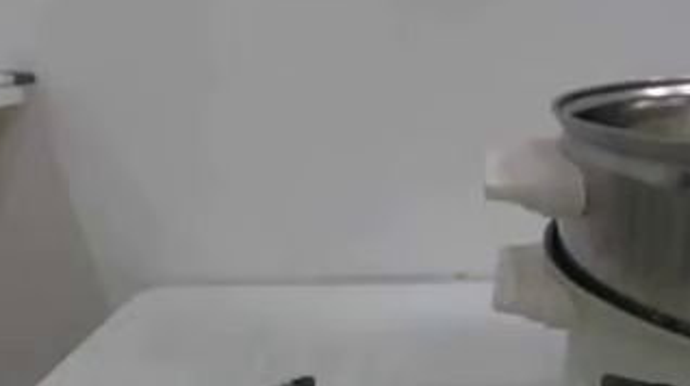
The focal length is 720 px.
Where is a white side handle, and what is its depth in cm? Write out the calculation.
Location: (534, 181)
Opposite edges: (484, 177), (582, 177)
Apparent size = 582 - 484 = 98 px
Physical size ≈ 4.4 cm
Distance from the camera = focal length · physical size / apparent size = 720 · 4.4 / 98 = 32.3 cm
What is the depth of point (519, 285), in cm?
36.3
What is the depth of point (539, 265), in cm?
36.8
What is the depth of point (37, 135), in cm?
69.9
